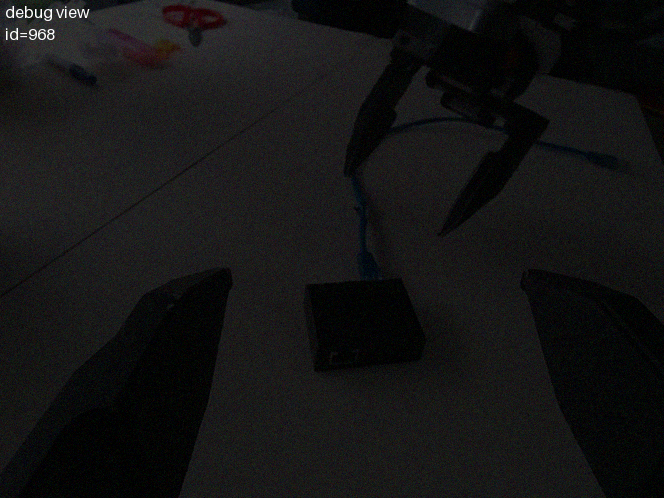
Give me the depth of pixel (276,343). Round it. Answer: 23 cm
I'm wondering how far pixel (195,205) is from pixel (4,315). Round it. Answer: 13 cm
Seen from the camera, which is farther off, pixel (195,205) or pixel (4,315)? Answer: pixel (195,205)
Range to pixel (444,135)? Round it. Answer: 44 cm
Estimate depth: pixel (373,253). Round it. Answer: 29 cm
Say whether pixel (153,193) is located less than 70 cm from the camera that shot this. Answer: yep
